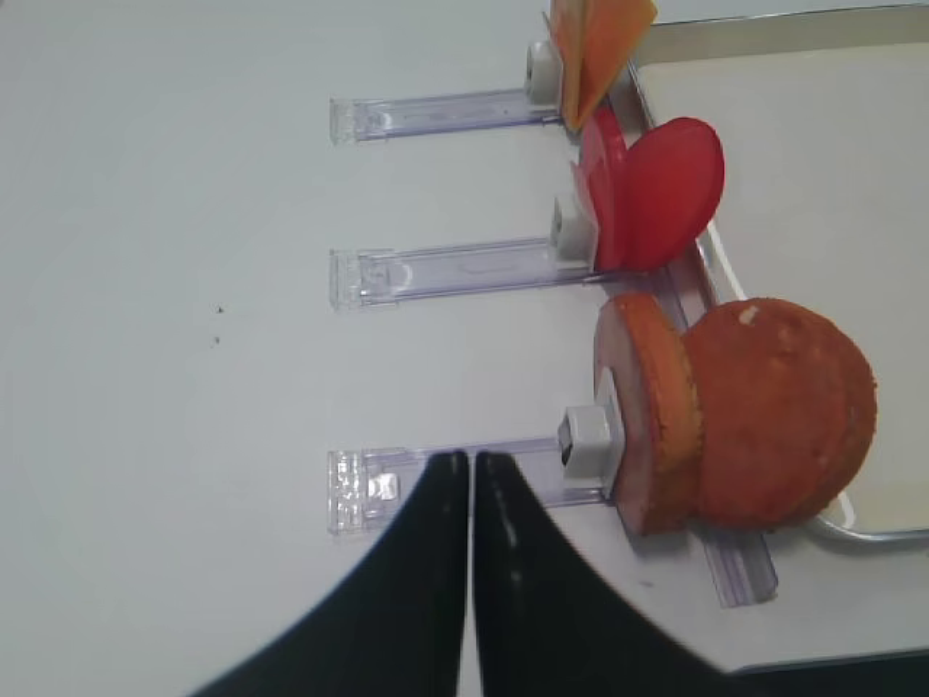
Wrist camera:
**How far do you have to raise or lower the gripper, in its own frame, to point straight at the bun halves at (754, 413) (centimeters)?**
7 centimeters down

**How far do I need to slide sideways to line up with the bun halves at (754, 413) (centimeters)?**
11 centimeters right

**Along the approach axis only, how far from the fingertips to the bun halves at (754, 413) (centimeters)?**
~15 centimeters

